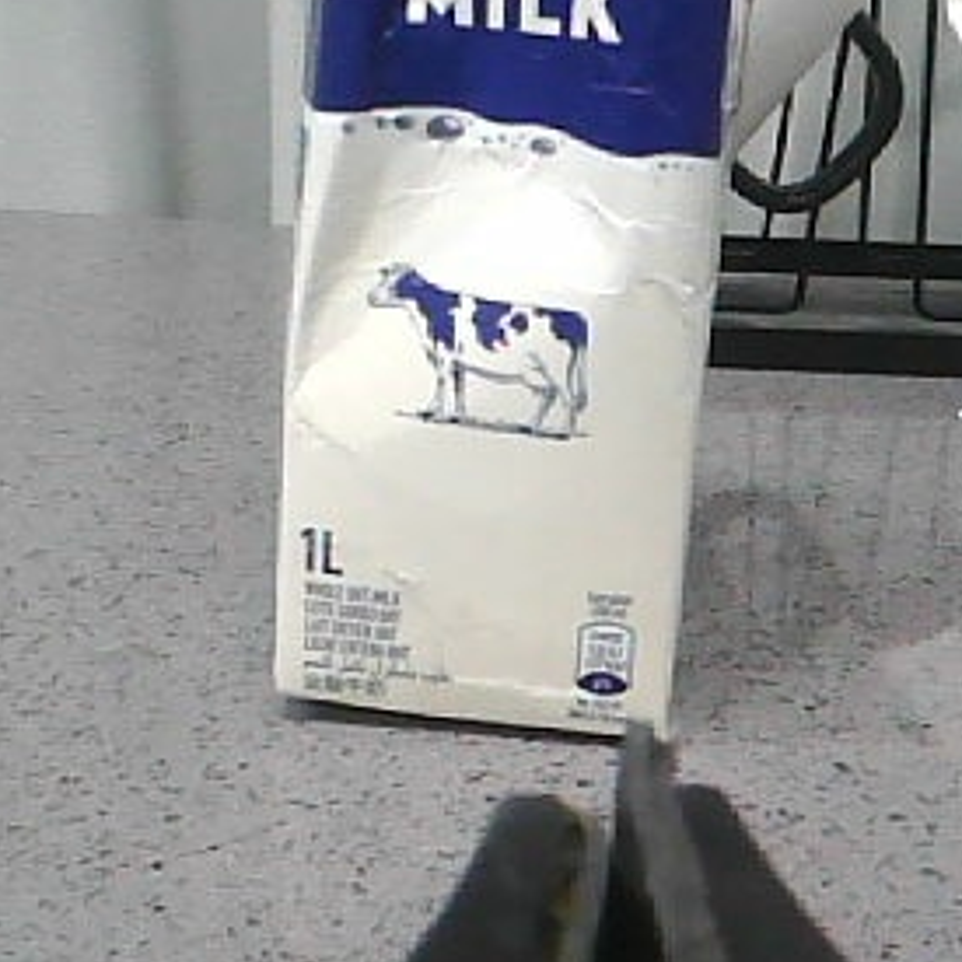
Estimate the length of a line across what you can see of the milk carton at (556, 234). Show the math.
Real size ≈ 6.9 cm
Endpoints: (303, 218), (715, 245)
Apparent size = √((715 - 303)² + (245 - 218)²) = 413 px
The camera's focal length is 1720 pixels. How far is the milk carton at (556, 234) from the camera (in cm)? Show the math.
Depth = focal length × real size / apparent size = 1720 × 6.9 / 413 = 28.7 cm
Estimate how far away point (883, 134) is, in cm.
53.7
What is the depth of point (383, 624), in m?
0.31
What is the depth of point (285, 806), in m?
0.30
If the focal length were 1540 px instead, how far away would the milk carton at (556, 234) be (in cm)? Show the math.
Depth = focal length × real size / apparent size = 1540 × 6.9 / 413 = 25.7 cm
